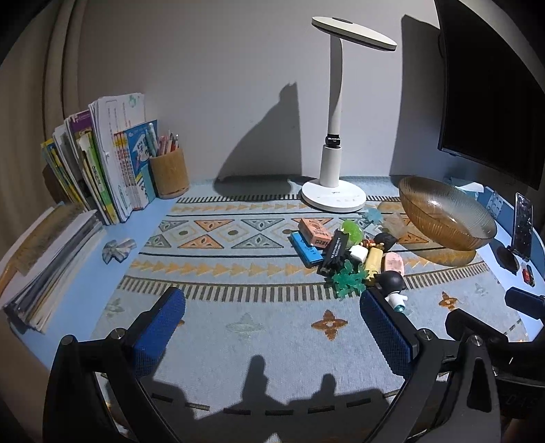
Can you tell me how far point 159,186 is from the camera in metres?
0.497

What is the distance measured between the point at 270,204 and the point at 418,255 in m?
0.327

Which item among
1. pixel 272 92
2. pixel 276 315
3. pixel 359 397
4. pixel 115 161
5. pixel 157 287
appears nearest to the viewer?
pixel 359 397

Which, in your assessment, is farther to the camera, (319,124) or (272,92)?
(319,124)

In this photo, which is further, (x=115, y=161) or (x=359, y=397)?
(x=115, y=161)

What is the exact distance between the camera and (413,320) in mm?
210

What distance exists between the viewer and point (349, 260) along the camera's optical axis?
0.903 feet

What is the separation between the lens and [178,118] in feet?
1.569

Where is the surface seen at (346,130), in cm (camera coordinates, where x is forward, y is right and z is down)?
(49.5, 19.5, -24.0)

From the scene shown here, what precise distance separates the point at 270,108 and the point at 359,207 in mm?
321

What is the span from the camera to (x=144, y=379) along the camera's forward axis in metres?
0.150

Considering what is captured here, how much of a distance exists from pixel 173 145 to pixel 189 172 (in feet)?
0.364

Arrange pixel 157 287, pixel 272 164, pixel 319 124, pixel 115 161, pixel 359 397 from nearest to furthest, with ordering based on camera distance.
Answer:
1. pixel 359 397
2. pixel 157 287
3. pixel 115 161
4. pixel 319 124
5. pixel 272 164

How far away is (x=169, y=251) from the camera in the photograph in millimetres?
337

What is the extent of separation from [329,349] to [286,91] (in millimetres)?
527

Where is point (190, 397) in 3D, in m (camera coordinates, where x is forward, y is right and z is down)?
(0.144, -0.081, 0.175)

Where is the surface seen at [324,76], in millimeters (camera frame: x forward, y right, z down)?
(424, 128, -358)

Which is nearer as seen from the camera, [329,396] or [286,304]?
[329,396]

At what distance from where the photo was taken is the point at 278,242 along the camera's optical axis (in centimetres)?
35.7

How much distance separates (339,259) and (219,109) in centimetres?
45.2

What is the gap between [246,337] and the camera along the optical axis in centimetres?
21.2

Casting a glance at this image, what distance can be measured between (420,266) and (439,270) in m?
0.044

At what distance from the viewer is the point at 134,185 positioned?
0.429m
